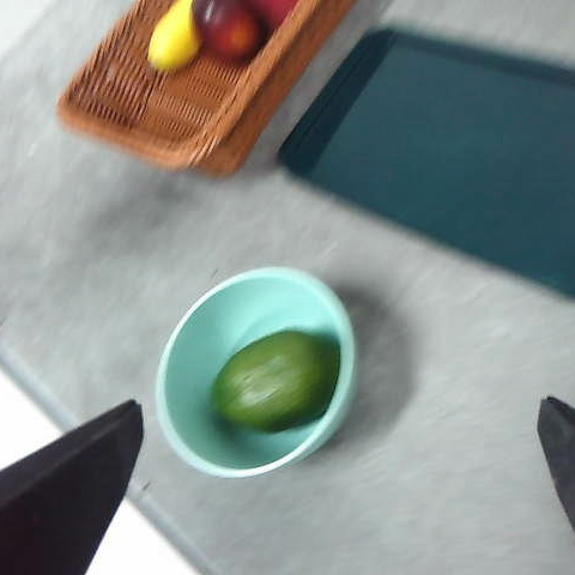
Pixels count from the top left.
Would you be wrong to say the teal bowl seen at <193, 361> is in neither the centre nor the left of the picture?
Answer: Yes.
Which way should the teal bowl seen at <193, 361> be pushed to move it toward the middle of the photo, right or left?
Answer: Right.
